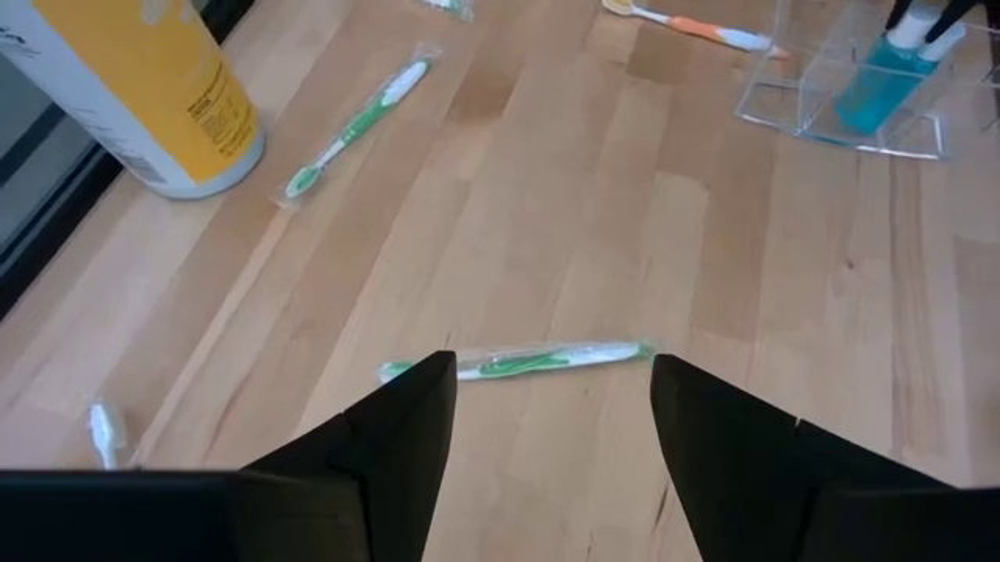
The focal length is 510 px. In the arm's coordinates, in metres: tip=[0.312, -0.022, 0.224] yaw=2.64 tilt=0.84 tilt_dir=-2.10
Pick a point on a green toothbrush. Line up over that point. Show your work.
Green toothbrush: pixel (394, 92)
Going straight down, the gripper lands at: (512, 490)
Error right in the picture ≈ -0.104 m
Error up in the picture ≈ 0.329 m
Picture right, in the arm's axes = (cos(yaw), sin(yaw)) = (cos(2.64), sin(2.64)) = (-0.877, 0.481)
Picture up, in the arm's axes = (-sin(yaw), cos(yaw)) = (-0.481, -0.877)
Move = error right × picture right + error up × picture up = -0.104 × (-0.877, 0.481) + 0.329 × (-0.481, -0.877) = (-0.067, -0.339) m
New position = tip + move = (0.312, -0.022) + (-0.067, -0.339) = (0.245, -0.361) m
Distance to move = √((-0.067)² + (-0.339)²) = 0.346 m
Lined up already (within 0.02 m)? 0.346 ≥ 0.02, so no
